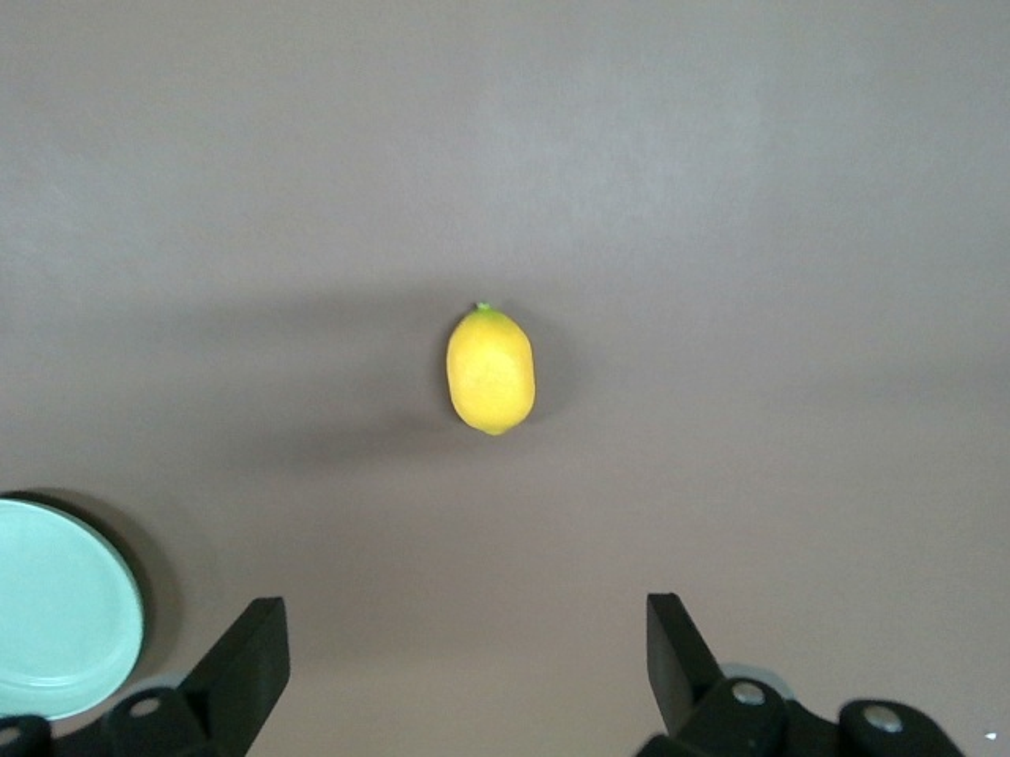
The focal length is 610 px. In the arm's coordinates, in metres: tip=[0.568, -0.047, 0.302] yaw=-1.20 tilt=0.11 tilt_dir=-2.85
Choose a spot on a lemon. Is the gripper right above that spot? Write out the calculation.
Lemon: pixel (490, 368)
Going straight down, the gripper lands at: (491, 386)
Error right in the image: about -0.001 m
Error up in the image: about 0.012 m
Image right, in the arm's axes = (cos(yaw), sin(yaw)) = (cos(-1.20), sin(-1.20)) = (0.362, -0.932)
Image up, in the arm's axes = (-sin(yaw), cos(yaw)) = (0.932, 0.362)
Move = error right * image right + error up * image up = -0.001 * (0.362, -0.932) + 0.012 * (0.932, 0.362) = (0.011, 0.005) m
New position = tip + move = (0.568, -0.047) + (0.011, 0.005) = (0.579, -0.042) m
Distance to move = sqrt(0.011^2 + 0.005^2) = 0.012 m
Lined up (within 0.02 m)? 0.012 < 0.02, so yes
